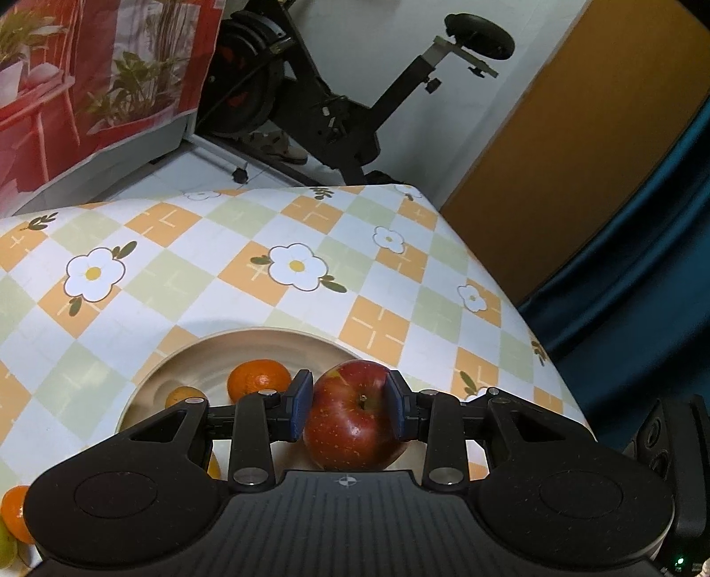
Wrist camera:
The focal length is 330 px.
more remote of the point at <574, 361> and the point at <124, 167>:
the point at <124, 167>
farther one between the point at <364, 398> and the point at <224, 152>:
the point at <224, 152>
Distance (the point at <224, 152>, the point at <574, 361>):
123.3 cm
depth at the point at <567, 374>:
58.1 cm
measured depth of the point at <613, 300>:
53.8 cm
